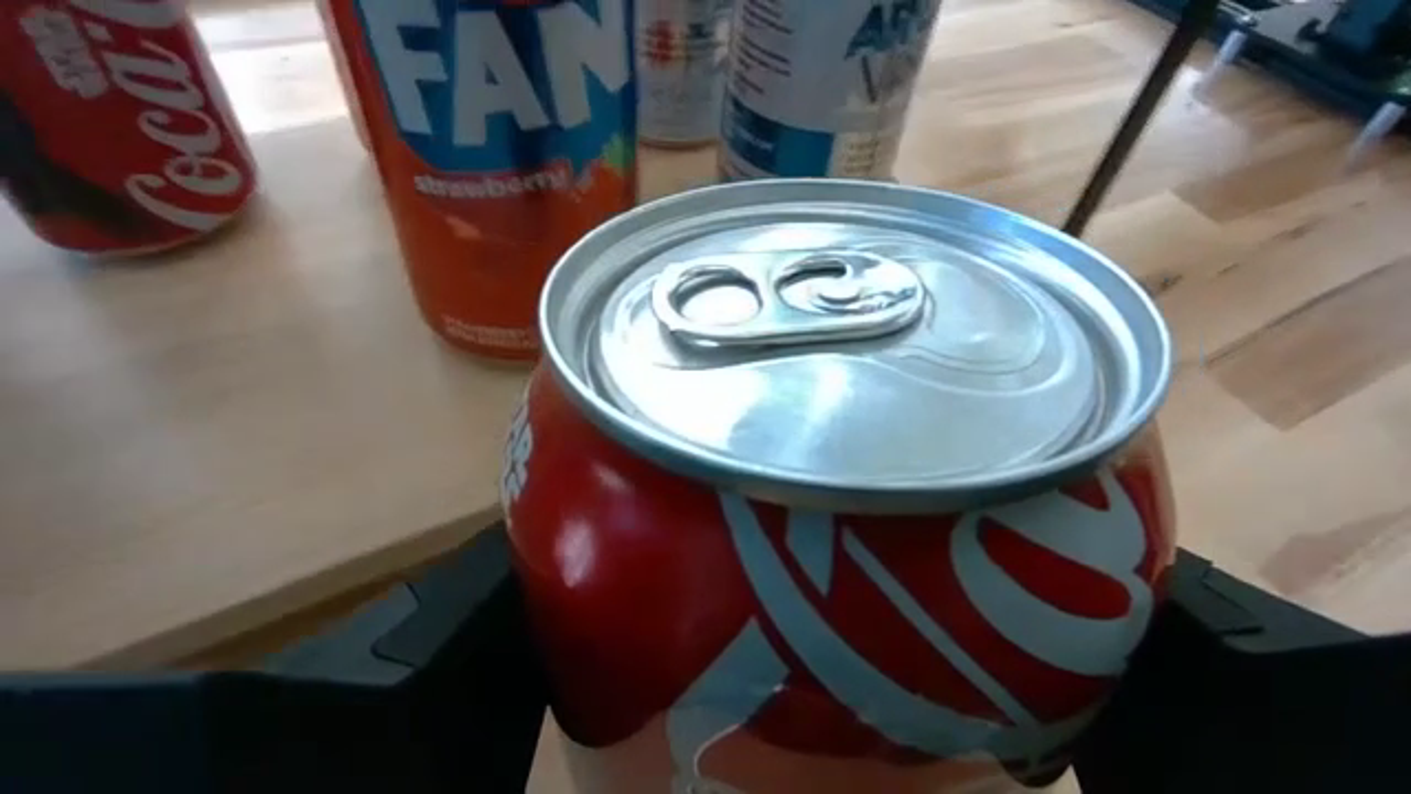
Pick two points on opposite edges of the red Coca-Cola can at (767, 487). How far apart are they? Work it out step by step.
Real size: about 6.9 cm
Edges: (503, 487), (1167, 487)
Apparent size = 1167 - 503 = 664 px
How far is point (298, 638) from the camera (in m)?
0.17
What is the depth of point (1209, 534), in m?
0.24
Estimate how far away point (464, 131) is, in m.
0.15
